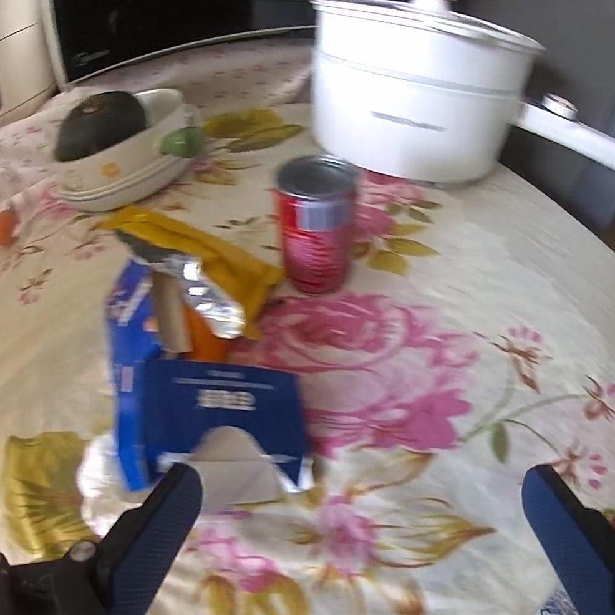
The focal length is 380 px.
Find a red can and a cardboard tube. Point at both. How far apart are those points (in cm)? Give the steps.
Red can: at (315, 224), depth: about 20.5 cm
Cardboard tube: at (172, 318), depth: about 19.3 cm
Gap in the image plane: about 9.5 cm
Depth gap = 20.5 - 19.3 = 1.2 cm
Total distance = sqrt(gap in the image plane^2 + depth gap^2) = sqrt(9.5^2 + 1.2^2) = 9.6 cm
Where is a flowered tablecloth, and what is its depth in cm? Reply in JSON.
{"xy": [440, 418], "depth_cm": 22.0}
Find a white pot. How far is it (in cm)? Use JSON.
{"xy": [421, 112], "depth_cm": 27.7}
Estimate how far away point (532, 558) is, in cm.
17.5
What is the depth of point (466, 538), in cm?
18.1
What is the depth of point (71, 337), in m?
0.224
